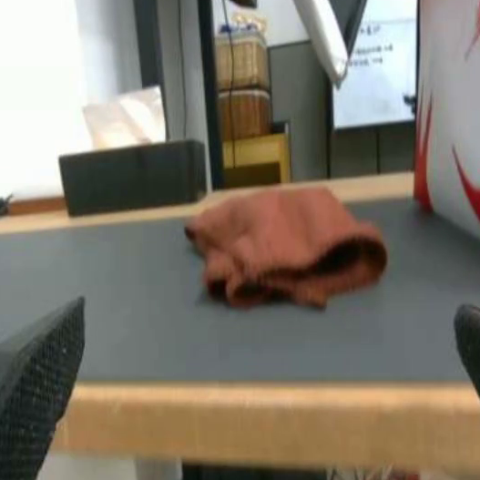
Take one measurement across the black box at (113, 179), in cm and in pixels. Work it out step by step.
True size ≈ 23.6 cm
Opposite edges: (63, 186), (205, 169)
Size in the image = √((205 − 63)² + (186 − 169)²) = 143 px
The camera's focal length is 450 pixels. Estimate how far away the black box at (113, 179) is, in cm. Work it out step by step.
Depth = focal length × true size ÷ size in the image = 450 × 23.6 ÷ 143 = 74.3 cm
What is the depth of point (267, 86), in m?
2.479
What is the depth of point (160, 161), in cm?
71.0
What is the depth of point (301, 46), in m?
2.538
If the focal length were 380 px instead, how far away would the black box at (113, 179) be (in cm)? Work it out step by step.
Depth = focal length × true size ÷ size in the image = 380 × 23.6 ÷ 143 = 62.7 cm
